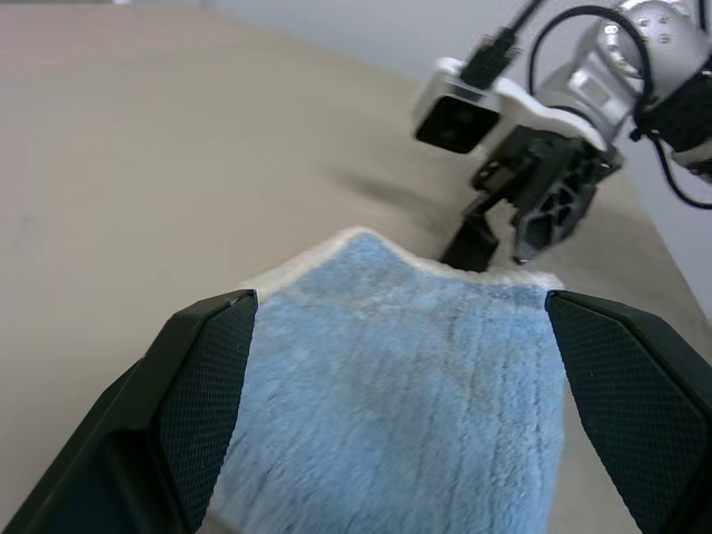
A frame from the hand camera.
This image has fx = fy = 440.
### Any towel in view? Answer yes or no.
yes

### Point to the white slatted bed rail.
can't see any white slatted bed rail

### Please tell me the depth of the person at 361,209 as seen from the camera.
no person in view

